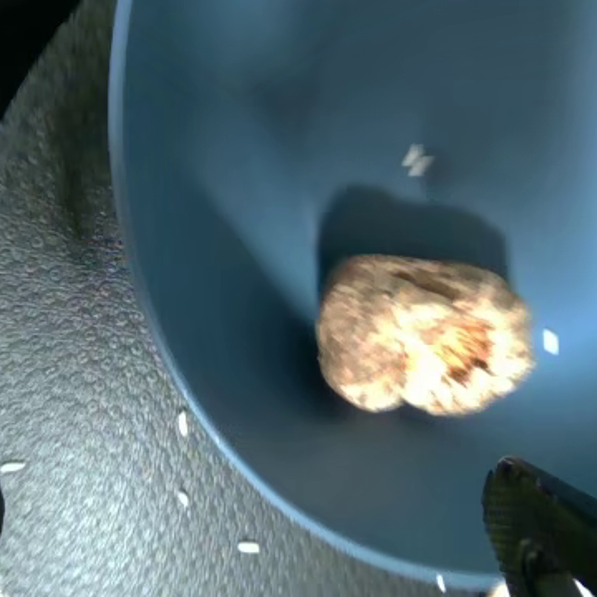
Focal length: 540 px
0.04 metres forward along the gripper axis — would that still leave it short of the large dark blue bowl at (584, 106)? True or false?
true
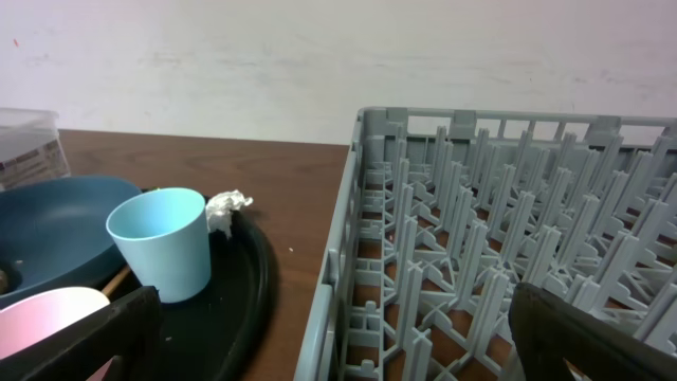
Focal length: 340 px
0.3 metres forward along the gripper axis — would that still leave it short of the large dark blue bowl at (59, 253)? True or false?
false
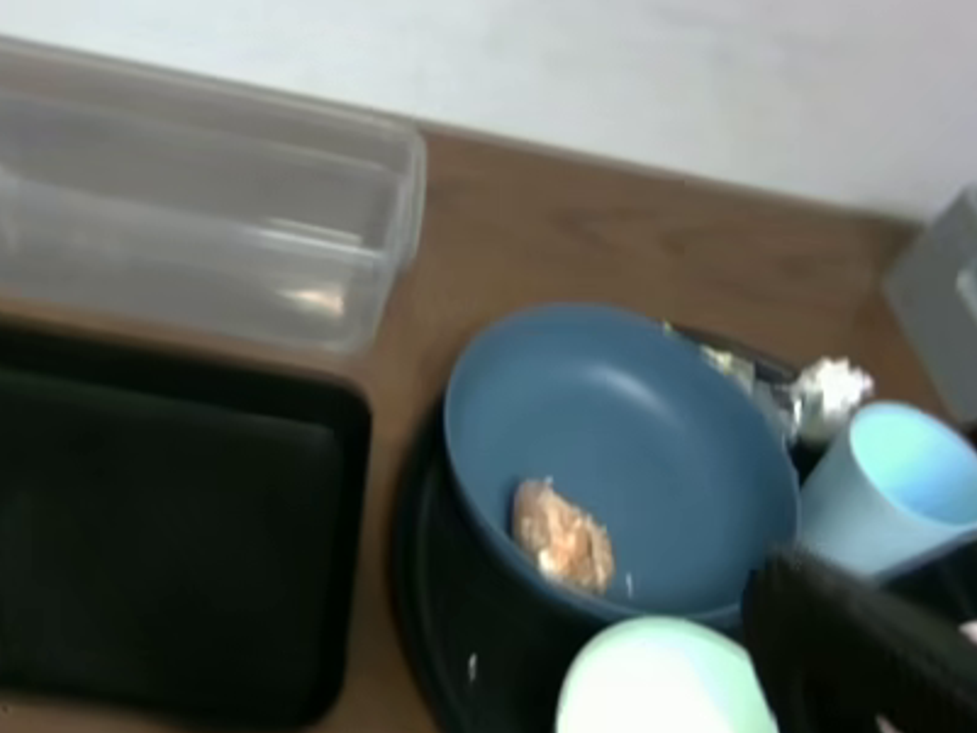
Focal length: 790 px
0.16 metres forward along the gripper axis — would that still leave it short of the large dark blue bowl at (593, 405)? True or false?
true
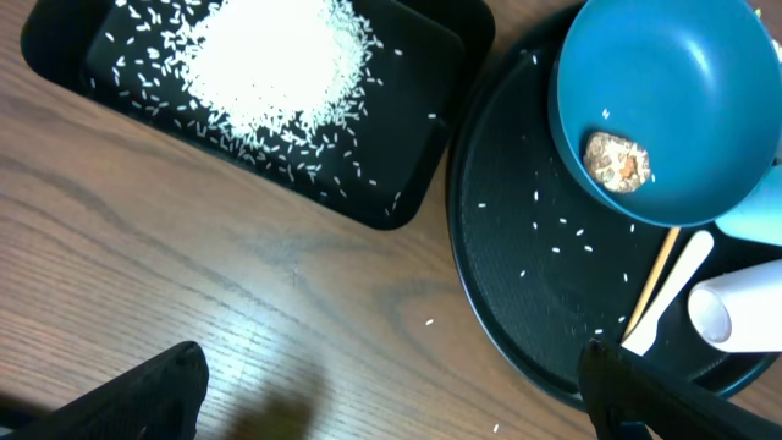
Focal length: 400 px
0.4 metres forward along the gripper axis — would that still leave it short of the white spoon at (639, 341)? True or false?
false
